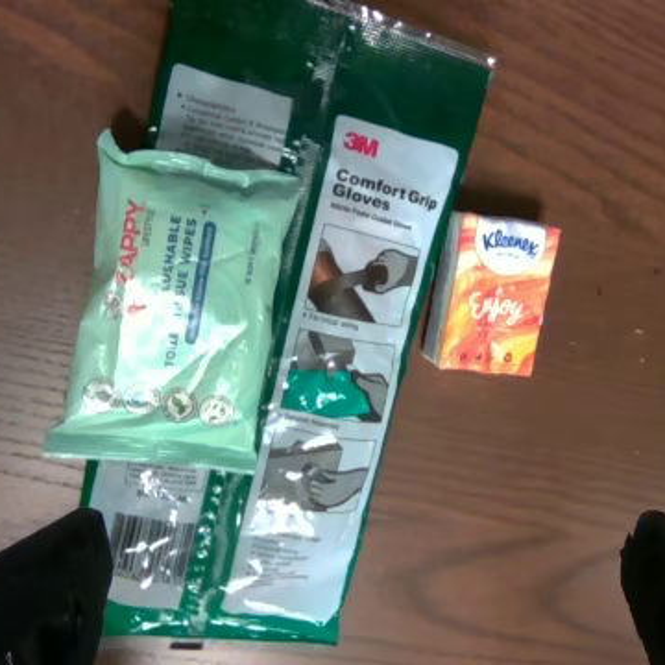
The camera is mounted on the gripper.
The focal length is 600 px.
- What lateral offset do the fingertips have to make up to be aligned with the light green wipes pack at (174, 296)?
- 2.9 inches left
- What lateral offset do the fingertips have to make up to be aligned with the long dark green glove pack at (340, 222)?
- 0.4 inches left
- how far till the fingertips are even with the long dark green glove pack at (340, 222)
- about 7.3 inches
